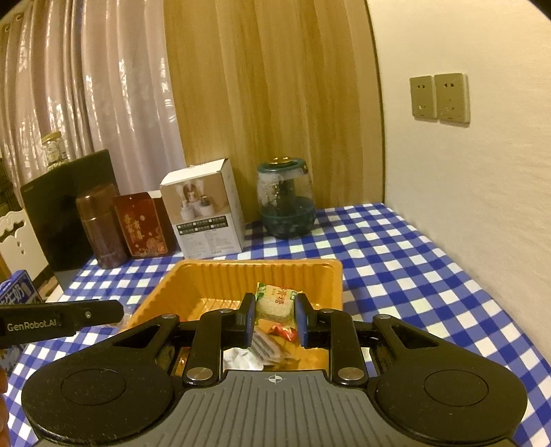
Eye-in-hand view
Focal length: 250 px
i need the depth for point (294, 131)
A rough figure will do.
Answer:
0.58 metres.
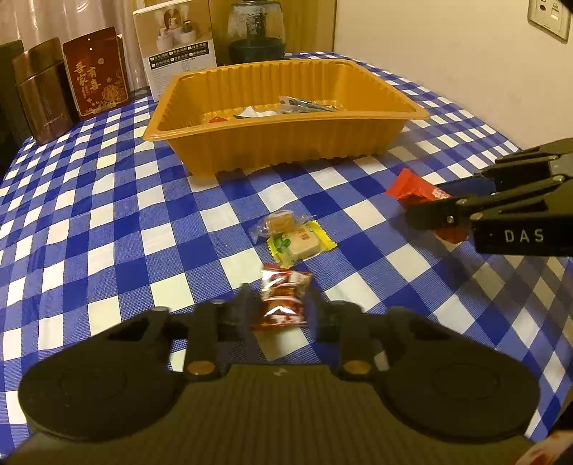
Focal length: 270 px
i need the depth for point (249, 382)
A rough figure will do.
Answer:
0.05 metres.
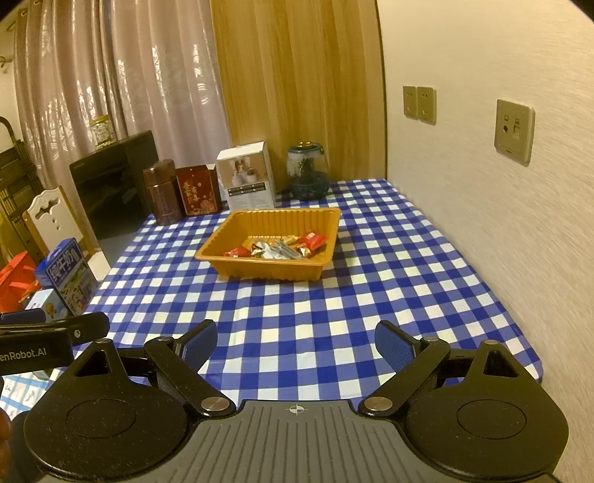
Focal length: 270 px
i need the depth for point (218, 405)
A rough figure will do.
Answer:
0.06 metres.
